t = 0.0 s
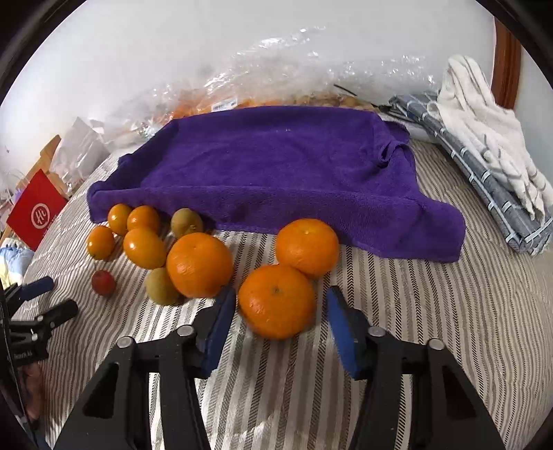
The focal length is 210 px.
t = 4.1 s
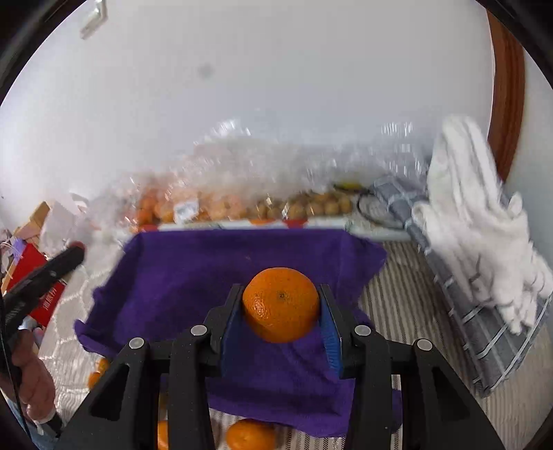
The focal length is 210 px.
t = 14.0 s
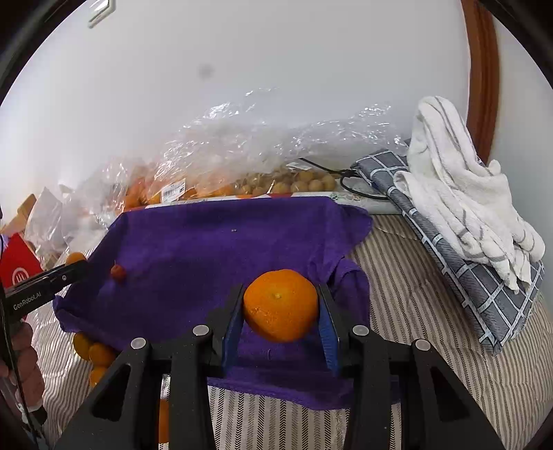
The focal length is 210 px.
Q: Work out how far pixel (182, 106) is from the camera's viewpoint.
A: about 0.320 m
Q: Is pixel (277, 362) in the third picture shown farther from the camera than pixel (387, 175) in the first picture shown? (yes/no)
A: no
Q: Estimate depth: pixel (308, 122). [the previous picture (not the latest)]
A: about 0.300 m
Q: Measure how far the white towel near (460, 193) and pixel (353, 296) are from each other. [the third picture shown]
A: about 0.167 m
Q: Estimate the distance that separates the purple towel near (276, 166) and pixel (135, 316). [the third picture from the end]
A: about 0.193 m
